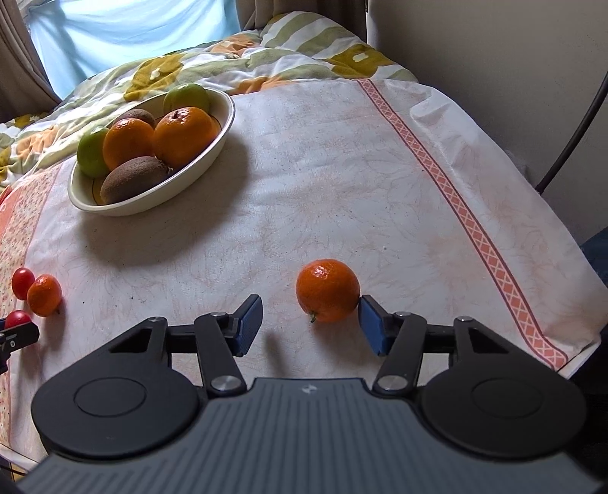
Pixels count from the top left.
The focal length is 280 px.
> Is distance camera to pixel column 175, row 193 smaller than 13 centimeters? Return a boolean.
false
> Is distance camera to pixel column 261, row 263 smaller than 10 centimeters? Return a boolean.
false
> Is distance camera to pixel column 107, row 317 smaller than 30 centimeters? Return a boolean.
true
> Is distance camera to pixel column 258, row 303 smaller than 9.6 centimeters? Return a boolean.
false
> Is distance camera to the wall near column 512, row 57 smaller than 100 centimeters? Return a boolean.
true
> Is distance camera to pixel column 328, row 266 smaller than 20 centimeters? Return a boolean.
true
